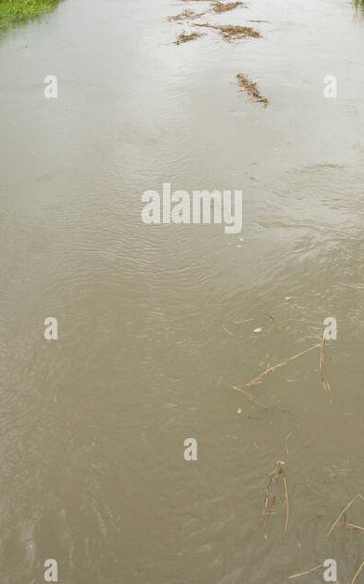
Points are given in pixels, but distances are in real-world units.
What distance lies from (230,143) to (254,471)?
13.0 ft

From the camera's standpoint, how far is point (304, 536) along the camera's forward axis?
2.95m

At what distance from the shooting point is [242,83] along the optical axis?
25.7 ft

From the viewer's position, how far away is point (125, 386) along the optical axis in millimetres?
3710

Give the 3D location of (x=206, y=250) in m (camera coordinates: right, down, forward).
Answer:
(0.18, -0.31, 4.87)

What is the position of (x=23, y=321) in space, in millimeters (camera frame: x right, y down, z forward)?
(-996, 179, 4210)

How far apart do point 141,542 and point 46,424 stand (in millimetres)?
876

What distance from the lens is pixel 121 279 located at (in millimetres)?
4600

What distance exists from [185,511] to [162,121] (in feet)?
15.8

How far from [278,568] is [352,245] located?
269cm

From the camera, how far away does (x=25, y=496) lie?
3.15 metres

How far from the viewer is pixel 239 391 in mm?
3659

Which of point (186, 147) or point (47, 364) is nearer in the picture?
point (47, 364)

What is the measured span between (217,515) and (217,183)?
3.35 meters

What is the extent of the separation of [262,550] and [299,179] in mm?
3633

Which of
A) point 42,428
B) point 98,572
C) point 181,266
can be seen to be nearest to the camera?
point 98,572

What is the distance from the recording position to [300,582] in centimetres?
277

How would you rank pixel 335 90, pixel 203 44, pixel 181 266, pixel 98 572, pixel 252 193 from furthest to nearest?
pixel 203 44 > pixel 335 90 > pixel 252 193 > pixel 181 266 > pixel 98 572

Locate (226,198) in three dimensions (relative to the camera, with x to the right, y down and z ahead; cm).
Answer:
(38, -79, 555)

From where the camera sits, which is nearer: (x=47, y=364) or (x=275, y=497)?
(x=275, y=497)

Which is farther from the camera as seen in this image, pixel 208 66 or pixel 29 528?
pixel 208 66

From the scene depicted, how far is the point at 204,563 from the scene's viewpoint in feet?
9.33

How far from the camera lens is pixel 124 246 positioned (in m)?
4.96
